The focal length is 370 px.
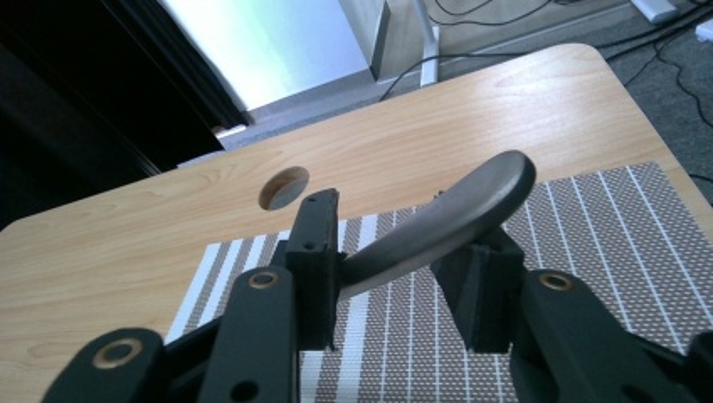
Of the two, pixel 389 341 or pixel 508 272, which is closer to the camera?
pixel 508 272

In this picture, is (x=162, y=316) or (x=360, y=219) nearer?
(x=360, y=219)

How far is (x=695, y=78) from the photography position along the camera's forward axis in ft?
3.077

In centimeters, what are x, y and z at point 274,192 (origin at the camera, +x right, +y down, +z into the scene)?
(-7.3, -0.8, 33.2)

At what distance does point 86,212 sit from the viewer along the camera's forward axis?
0.468m

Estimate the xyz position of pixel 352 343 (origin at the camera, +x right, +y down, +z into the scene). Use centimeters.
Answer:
(-0.2, 7.3, 18.7)

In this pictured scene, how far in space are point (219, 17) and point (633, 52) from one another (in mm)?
1581

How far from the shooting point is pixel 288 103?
6.103ft

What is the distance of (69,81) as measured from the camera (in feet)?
4.033

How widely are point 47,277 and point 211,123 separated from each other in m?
1.686

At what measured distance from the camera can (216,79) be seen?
184.2cm

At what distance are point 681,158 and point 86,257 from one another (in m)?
1.115

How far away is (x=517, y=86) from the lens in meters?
0.267

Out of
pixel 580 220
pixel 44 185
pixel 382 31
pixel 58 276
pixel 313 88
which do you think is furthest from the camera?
pixel 382 31

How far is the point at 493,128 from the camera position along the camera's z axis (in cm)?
24.7

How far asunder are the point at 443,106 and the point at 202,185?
250 millimetres

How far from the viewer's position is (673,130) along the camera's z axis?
34.05 inches
